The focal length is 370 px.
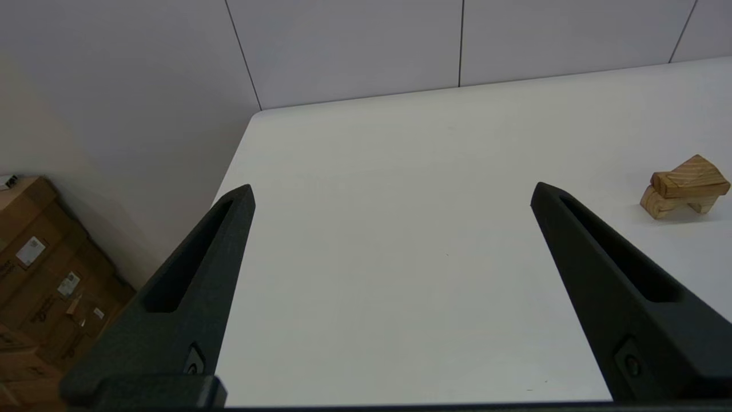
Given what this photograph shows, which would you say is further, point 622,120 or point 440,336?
point 622,120

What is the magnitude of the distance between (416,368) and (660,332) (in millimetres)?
278

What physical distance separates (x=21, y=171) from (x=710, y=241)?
1286 millimetres

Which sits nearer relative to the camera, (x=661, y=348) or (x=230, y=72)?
(x=661, y=348)

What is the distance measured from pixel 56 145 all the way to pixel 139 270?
447mm

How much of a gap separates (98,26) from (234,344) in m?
0.63

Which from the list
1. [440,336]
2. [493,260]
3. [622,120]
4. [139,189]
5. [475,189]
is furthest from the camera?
[139,189]

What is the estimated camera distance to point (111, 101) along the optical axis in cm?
73.0

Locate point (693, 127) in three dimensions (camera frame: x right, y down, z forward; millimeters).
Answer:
(483, -125, 549)

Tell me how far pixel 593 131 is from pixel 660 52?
294 millimetres

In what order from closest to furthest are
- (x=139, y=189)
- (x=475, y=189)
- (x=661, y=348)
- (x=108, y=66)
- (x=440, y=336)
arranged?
(x=661, y=348), (x=440, y=336), (x=475, y=189), (x=108, y=66), (x=139, y=189)

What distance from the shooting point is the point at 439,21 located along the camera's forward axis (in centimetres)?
64.2

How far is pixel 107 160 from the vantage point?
830 mm

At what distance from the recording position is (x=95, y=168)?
0.85 metres

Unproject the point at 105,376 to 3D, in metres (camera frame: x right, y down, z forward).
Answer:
(-0.044, 0.028, 0.061)

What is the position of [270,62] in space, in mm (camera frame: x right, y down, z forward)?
(-186, -274, 680)

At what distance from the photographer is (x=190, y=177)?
2.823ft

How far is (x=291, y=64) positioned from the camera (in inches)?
26.92

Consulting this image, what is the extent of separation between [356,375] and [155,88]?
2.233 ft

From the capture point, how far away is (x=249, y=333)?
0.36 m

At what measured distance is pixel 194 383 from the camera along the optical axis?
0.06 meters

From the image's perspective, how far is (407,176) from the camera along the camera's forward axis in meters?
0.53

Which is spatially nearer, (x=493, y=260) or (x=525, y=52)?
(x=493, y=260)
